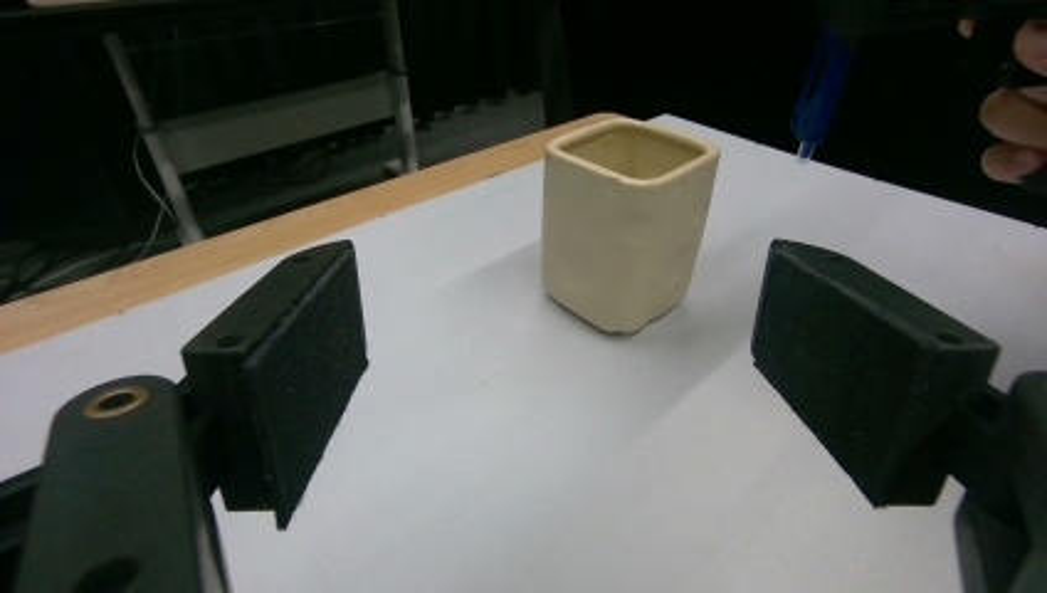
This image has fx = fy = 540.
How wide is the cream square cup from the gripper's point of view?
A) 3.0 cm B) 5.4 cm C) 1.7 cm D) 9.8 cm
D) 9.8 cm
